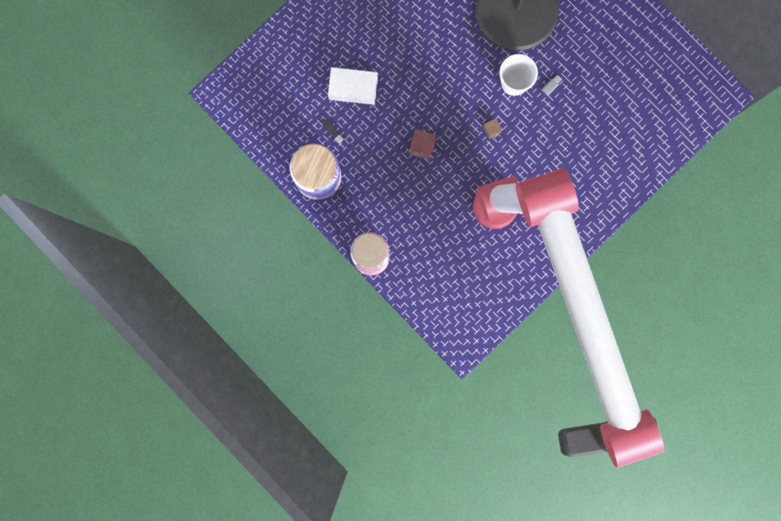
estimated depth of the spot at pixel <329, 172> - 204 cm
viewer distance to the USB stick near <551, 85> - 218 cm
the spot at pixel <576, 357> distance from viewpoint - 286 cm
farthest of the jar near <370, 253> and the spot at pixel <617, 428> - the jar near <370, 253>
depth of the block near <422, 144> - 214 cm
